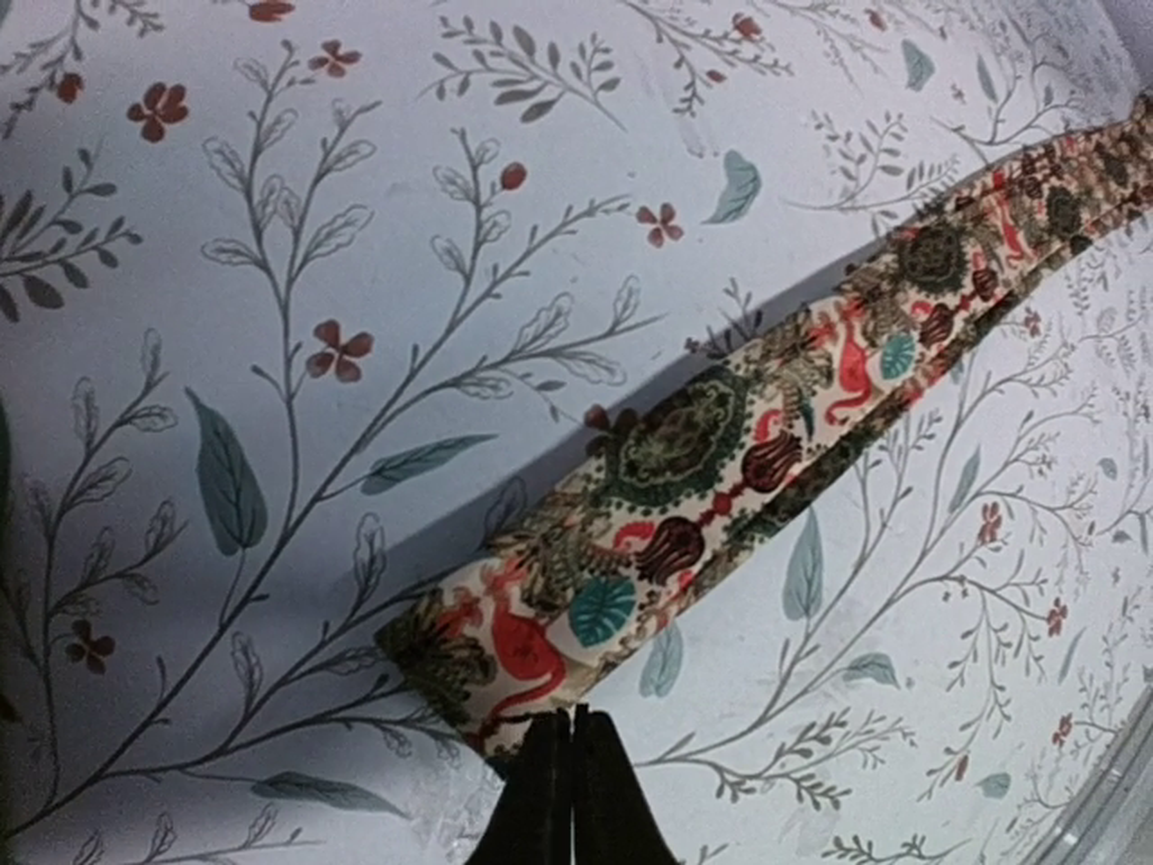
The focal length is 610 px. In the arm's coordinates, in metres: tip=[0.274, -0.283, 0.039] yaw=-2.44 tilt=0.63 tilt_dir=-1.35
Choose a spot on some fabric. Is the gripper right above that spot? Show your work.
Fabric: pixel (681, 485)
Going straight down, the gripper lands at: (535, 692)
Offset right in the picture ≈ 0.034 m
Offset up in the picture ≈ 0.042 m
Picture right, in the arm's axes = (cos(yaw), sin(yaw)) = (cos(-2.44), sin(-2.44)) = (-0.764, -0.645)
Picture up, in the arm's axes = (-sin(yaw), cos(yaw)) = (0.645, -0.764)
Move = offset right × picture right + offset up × picture up = 0.034 × (-0.764, -0.645) + 0.042 × (0.645, -0.764) = (0.001, -0.054) m
New position = tip + move = (0.274, -0.283) + (0.001, -0.054) = (0.275, -0.337) m
Length of the move = √(0.001² + (-0.054)²) = 0.054 m
Lined up (within 0.02 m)? 0.054 ≥ 0.02, so no
